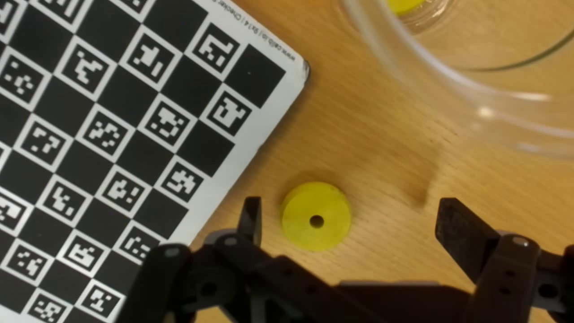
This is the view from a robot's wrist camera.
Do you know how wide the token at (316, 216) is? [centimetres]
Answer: To fit around the token at (316, 216), the fingers should spread 3 centimetres.
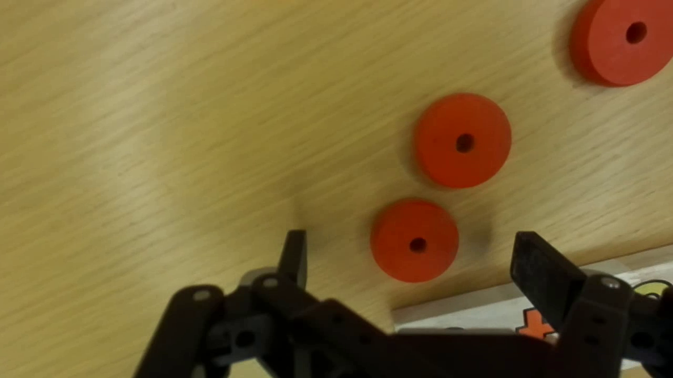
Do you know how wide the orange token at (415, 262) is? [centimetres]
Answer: To fit around the orange token at (415, 262), the fingers should spread 4 centimetres.
